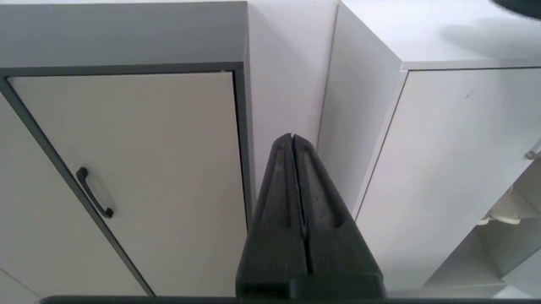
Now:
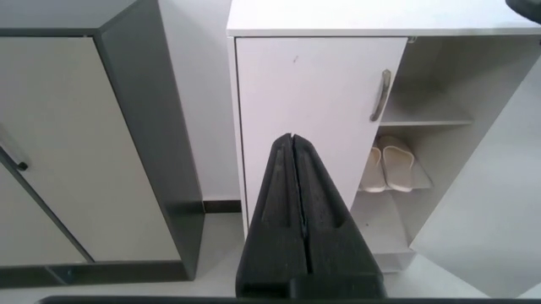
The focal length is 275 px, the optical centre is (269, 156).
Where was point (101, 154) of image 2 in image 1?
[202, 198]
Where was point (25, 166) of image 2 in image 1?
[111, 213]
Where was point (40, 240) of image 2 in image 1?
[108, 281]
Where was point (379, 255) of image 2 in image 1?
[466, 286]
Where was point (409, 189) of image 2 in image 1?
[517, 221]
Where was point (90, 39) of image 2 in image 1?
[230, 74]
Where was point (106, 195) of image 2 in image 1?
[193, 238]
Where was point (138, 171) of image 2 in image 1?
[238, 214]
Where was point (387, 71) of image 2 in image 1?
out of view
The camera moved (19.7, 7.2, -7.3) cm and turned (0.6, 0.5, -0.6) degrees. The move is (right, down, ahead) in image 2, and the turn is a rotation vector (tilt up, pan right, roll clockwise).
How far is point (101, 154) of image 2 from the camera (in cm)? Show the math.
Same point in image 1: (202, 198)
Lens distortion: small
Corrected for the turn = (202, 198) rotated by (-0.6, -0.5, 0.6) degrees = (199, 200)
Disparity in x = 199 − 101 = 98 px
Pixels from centre = 199 − 269 = -70 px
Depth = (focal length × move right − pixels from centre × move ahead) / disparity = (275 × 19.7 − (-70) × (-7.3)) / 98 = (5417.5 − 511) / 98 = 4906.5 / 98 = 50.1 cm
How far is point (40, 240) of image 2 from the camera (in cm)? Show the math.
Same point in image 1: (108, 281)
Lens distortion: small
Corrected for the turn = (108, 281) rotated by (-0.6, -0.5, 0.6) degrees = (103, 283)
Disparity in x = 103 − 40 = 63 px
Pixels from centre = 103 − 269 = -166 px
Depth = (focal length × move right − pixels from centre × move ahead) / disparity = (275 × 19.7 − (-166) × (-7.3)) / 63 = (5417.5 − 1211.8) / 63 = 4205.7 / 63 = 66.8 cm
